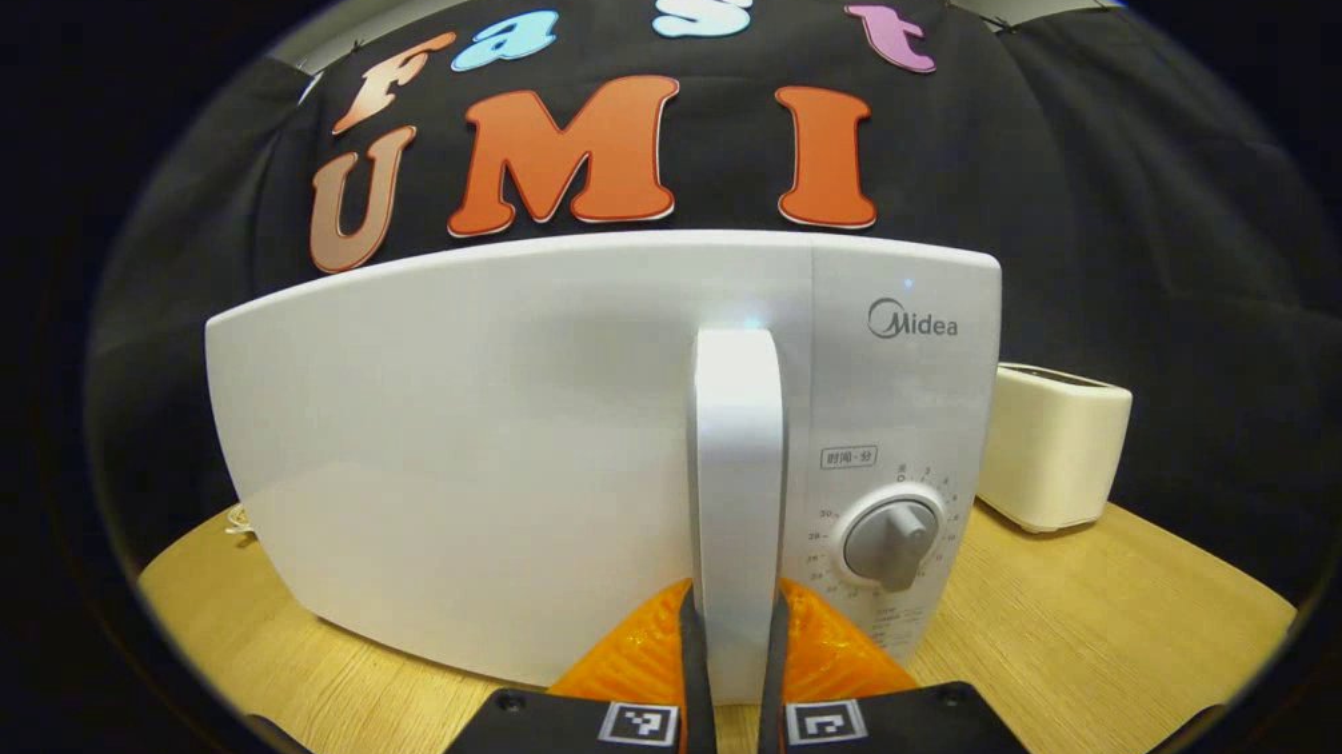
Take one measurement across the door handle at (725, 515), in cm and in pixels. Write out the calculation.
Physical size ≈ 2.3 cm
Opposite edges: (691, 515), (781, 515)
Apparent size = 781 - 691 = 90 px
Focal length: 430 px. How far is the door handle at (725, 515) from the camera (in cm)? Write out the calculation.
Depth = focal length · physical size / apparent size = 430 · 2.3 / 90 = 11.0 cm
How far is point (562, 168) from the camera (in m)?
0.534
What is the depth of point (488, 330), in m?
0.117
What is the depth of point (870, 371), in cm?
12.6
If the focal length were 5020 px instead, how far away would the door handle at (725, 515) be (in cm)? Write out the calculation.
Depth = focal length · physical size / apparent size = 5020 · 2.3 / 90 = 128.3 cm
